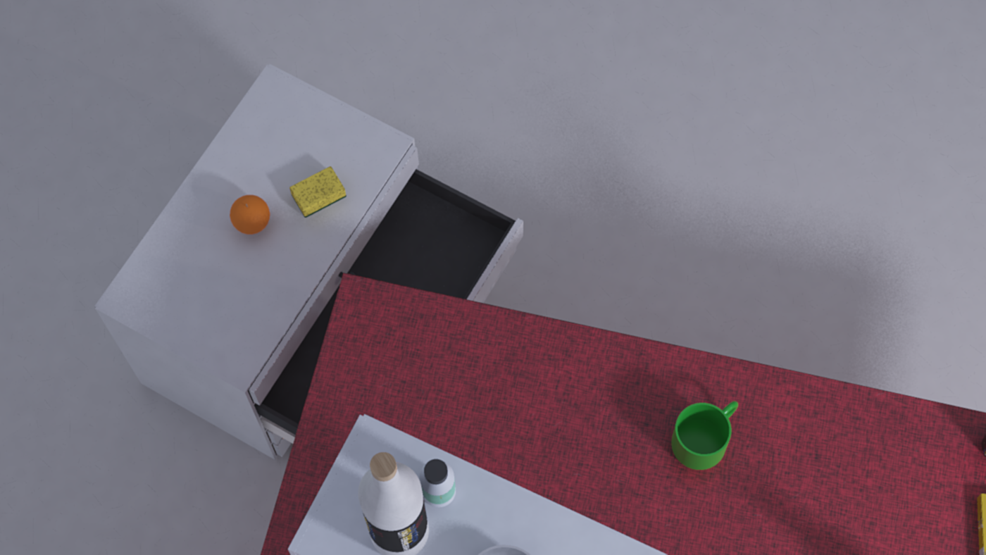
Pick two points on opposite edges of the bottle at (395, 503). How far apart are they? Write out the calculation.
Physical size ≈ 7.2 cm
Endpoints: (362, 510), (422, 498)
Size in pixels = √((422 − 362)² + (510 − 498)²) = 61 px
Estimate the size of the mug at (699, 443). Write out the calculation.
Physical size ≈ 10.5 cm
Endpoints: (694, 468), (709, 404)
Size in pixels = √((709 − 694)² + (468 − 404)²) = 66 px
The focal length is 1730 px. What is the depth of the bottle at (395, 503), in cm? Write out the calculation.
Distance from the camera = focal length × physical size / size in pixels = 1730 × 7.2 / 61 = 204.2 cm
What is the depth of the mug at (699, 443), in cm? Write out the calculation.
Distance from the camera = focal length × physical size / size in pixels = 1730 × 10.5 / 66 = 275.2 cm
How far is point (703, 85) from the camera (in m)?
3.698
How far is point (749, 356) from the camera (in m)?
3.460
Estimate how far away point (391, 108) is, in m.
3.686
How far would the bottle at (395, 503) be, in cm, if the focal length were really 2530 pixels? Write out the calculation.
Distance from the camera = focal length × physical size / size in pixels = 2530 × 7.2 / 61 = 298.6 cm
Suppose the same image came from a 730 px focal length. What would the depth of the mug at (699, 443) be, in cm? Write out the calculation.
Distance from the camera = focal length × physical size / size in pixels = 730 × 10.5 / 66 = 116.1 cm
